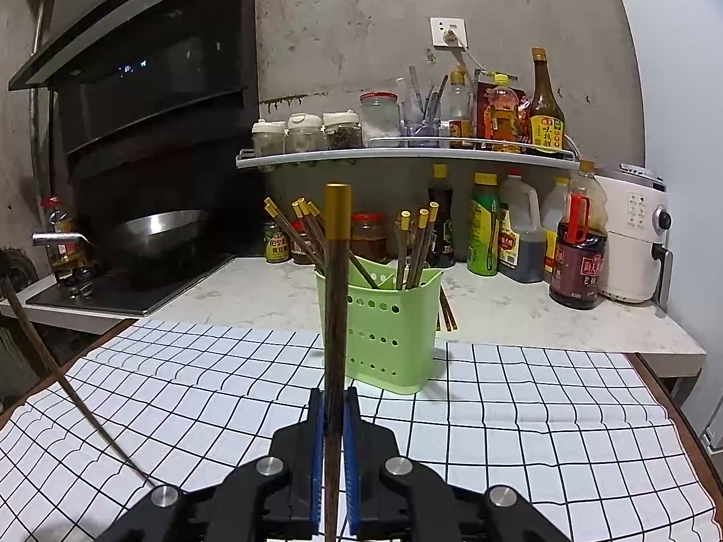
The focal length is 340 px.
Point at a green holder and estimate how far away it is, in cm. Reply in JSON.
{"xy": [392, 325], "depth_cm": 36.2}
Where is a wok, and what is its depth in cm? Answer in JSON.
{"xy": [148, 238], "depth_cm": 73.2}
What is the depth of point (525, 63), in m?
0.558
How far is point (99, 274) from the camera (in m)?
0.951
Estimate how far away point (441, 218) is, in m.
0.758
